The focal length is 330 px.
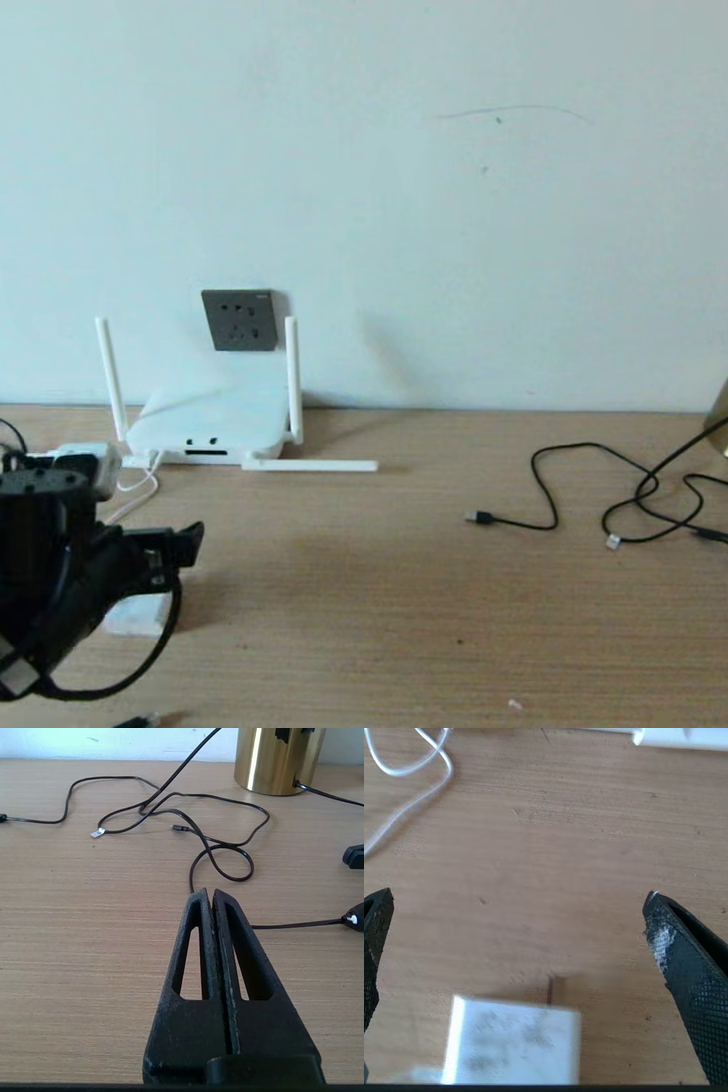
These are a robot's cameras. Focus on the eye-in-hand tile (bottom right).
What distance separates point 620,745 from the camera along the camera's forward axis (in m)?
0.238

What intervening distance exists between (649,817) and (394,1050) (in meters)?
0.208

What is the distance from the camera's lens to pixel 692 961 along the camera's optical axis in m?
0.091

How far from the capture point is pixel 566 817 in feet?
0.708

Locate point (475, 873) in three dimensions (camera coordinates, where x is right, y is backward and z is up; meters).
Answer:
(-0.043, -0.196, 0.022)

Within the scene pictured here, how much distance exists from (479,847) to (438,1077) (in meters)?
0.133

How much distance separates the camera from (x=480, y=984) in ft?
0.579

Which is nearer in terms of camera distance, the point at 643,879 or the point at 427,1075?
the point at 427,1075

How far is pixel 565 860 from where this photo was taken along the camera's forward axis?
20.8 cm

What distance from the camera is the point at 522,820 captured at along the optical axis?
0.693 feet

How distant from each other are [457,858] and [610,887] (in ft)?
0.312

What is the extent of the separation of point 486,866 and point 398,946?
7.1cm

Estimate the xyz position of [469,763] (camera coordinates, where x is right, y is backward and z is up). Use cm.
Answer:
(-5.1, -21.6, 9.8)

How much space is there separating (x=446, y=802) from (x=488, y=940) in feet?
0.314

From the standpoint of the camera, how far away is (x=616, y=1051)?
0.586 ft

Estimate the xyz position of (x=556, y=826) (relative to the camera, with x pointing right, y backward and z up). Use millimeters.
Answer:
(6, -214, 53)

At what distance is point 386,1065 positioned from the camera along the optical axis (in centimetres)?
15.8

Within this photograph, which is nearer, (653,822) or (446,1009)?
(446,1009)

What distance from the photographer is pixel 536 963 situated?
18.6 centimetres

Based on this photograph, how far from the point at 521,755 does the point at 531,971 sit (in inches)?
5.69
